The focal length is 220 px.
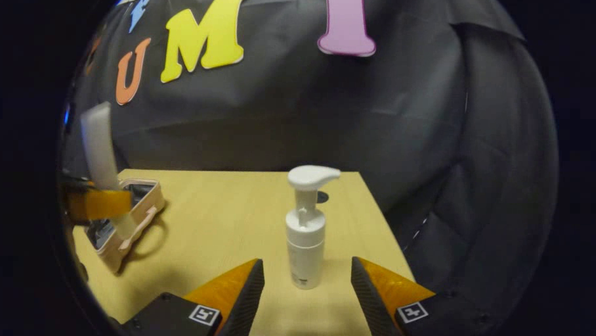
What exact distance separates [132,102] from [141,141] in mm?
183

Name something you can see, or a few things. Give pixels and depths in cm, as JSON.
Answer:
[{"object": "open suitcase", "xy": [147, 204], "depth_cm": 42.0}, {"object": "white pump bottle", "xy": [306, 232], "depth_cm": 21.6}]

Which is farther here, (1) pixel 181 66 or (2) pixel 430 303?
(1) pixel 181 66

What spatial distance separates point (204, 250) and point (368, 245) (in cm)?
33.1

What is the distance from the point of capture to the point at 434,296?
64 millimetres

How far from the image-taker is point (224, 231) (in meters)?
0.43

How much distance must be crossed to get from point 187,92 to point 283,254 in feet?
2.13

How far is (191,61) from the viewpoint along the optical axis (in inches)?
23.05

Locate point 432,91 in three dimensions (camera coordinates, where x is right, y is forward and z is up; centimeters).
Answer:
(45.0, 59.2, 30.7)

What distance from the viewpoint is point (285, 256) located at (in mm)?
369

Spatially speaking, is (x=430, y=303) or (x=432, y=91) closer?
(x=430, y=303)

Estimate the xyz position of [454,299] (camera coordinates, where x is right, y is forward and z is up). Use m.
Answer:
(0.068, 0.057, -0.062)

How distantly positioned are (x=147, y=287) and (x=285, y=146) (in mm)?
601

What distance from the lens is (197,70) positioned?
598 mm

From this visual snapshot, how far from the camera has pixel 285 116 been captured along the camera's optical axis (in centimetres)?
66.5

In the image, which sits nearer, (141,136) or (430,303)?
(430,303)

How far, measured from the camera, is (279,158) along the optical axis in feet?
2.40

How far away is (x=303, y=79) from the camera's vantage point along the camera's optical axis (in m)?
0.61
